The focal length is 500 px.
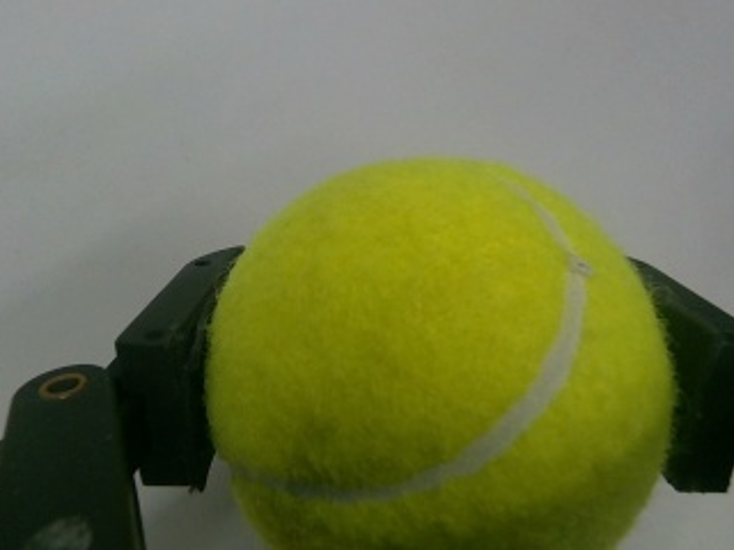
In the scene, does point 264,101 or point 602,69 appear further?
point 602,69

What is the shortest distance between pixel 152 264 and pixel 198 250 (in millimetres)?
13

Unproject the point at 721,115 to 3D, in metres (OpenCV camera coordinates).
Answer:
(0.158, -0.071, 0.223)

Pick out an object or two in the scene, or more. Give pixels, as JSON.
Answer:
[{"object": "yellow-green tennis ball", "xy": [436, 370]}]

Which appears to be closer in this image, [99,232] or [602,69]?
[99,232]

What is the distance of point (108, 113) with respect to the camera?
0.152 metres

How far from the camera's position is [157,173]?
148 millimetres

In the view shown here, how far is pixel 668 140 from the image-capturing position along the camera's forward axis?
20.8 centimetres

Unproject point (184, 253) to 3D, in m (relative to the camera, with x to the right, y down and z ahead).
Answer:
(-0.052, -0.006, 0.141)

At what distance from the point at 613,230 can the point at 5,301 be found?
19.2 centimetres

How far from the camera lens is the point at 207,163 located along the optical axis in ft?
0.504

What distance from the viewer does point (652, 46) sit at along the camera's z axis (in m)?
0.230

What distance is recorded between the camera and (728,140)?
21.7cm

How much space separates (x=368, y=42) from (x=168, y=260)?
4.46 inches

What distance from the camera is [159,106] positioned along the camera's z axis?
157 mm

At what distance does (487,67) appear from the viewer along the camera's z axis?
0.653 ft

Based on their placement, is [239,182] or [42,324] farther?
[239,182]

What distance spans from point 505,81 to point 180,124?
4.94 inches
